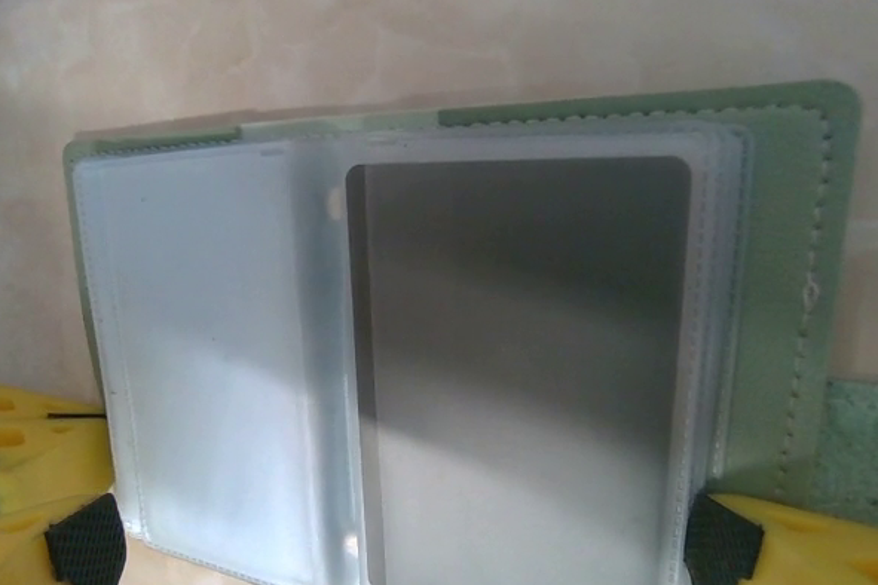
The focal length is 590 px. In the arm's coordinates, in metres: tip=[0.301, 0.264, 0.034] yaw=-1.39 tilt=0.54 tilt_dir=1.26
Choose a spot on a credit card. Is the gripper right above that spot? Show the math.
Credit card: at (522, 386)
Where the gripper would land: (450, 475)
Offset right in the picture: about 0.013 m
Offset up in the picture: about 0.020 m
Picture right, in the arm's axes = (cos(yaw), sin(yaw)) = (cos(-1.39), sin(-1.39)) = (0.180, -0.984)
Picture up, in the arm's axes = (-sin(yaw), cos(yaw)) = (0.984, 0.180)
Move = offset right * picture right + offset up * picture up = 0.013 * (0.180, -0.984) + 0.020 * (0.984, 0.180) = (0.022, -0.009) m
Target = tip + move = (0.301, 0.264) + (0.022, -0.009) = (0.323, 0.255) m
Distance to move = sqrt(0.022^2 + (-0.009)^2) = 0.024 m
Lined up (within 0.02 m)? 0.024 >= 0.02, so no
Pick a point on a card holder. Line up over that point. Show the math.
Card holder: at (196, 386)
Where the gripper would land: (450, 475)
Offset right in the picture: about -0.059 m
Offset up in the picture: about 0.010 m
Picture right, in the arm's axes = (cos(yaw), sin(yaw)) = (cos(-1.39), sin(-1.39)) = (0.180, -0.984)
Picture up, in the arm's axes = (-sin(yaw), cos(yaw)) = (0.984, 0.180)
Move = offset right * picture right + offset up * picture up = -0.059 * (0.180, -0.984) + 0.010 * (0.984, 0.180) = (-0.001, 0.060) m
Target = tip + move = (0.301, 0.264) + (-0.001, 0.060) = (0.300, 0.324) m
Distance to move = sqrt((-0.001)^2 + 0.060^2) = 0.060 m
Lined up to begin with (within 0.02 m)? 0.060 >= 0.02, so no
